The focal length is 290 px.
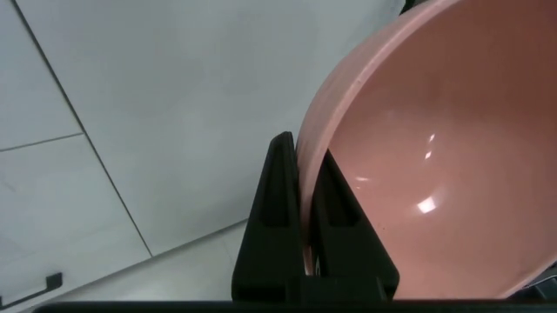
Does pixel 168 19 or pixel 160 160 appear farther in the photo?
pixel 160 160

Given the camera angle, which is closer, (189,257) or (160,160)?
(160,160)

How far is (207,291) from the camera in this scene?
70.2 centimetres

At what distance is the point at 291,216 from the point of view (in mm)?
77

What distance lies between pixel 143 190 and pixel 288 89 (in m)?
0.24

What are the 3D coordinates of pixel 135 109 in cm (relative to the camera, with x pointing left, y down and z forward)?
(13.9, -5.0, 27.4)

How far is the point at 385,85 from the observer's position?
13.0 centimetres

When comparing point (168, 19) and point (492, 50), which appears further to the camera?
point (168, 19)

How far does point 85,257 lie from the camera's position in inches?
18.09

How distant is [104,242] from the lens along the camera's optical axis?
17.68 inches

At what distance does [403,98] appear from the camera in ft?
0.45

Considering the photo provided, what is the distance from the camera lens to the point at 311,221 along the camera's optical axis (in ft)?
0.28

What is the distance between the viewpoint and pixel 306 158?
0.283 feet

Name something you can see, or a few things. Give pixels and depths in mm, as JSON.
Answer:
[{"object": "bowl", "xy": [427, 165], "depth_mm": 155}]

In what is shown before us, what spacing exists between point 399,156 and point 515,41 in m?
0.07

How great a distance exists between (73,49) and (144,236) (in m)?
0.38

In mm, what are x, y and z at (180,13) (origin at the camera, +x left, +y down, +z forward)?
(76, -116, 221)

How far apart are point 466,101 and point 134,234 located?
0.50 metres
